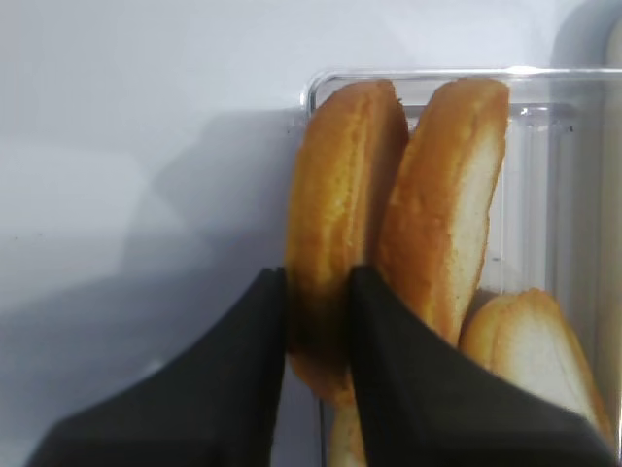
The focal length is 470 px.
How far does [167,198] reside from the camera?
0.190m

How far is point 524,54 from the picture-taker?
0.677 ft

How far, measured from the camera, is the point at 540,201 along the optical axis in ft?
0.705

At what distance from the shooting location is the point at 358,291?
10.4cm

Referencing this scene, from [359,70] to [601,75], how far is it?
0.108 metres

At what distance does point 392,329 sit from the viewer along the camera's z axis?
3.40 inches

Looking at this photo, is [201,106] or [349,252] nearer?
[349,252]

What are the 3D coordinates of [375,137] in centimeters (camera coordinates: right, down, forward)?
(1.7, -2.0, 12.6)

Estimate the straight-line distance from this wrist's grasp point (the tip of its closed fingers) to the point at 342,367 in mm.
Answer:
14

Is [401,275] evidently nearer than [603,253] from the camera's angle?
Yes

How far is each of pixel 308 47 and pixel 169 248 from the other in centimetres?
9.8

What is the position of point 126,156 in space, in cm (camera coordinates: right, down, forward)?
(-7.2, -2.1, 18.6)

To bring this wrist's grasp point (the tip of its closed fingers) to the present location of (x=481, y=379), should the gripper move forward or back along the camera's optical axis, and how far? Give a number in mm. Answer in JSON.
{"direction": "back", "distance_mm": 52}

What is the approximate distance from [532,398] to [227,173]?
0.489 feet

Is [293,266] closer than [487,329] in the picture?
Yes

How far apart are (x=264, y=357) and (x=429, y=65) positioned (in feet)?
0.509

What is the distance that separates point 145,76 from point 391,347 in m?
0.149

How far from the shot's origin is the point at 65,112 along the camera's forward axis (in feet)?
0.592

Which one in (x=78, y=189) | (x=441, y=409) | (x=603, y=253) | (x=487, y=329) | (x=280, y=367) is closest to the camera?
(x=441, y=409)

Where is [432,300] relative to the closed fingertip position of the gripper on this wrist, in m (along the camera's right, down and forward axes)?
(0.030, -0.005, 0.001)

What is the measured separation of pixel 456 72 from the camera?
0.663 feet

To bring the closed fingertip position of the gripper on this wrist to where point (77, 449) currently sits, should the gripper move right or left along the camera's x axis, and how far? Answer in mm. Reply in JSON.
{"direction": "left", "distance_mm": 25}

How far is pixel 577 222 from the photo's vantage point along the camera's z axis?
0.713 ft

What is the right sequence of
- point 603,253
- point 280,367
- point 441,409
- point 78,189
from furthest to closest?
point 603,253, point 78,189, point 280,367, point 441,409

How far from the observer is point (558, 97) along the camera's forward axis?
211 millimetres

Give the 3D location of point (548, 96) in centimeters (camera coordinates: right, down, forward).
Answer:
(10.3, -5.0, 21.0)

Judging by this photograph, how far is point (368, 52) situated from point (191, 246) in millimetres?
107
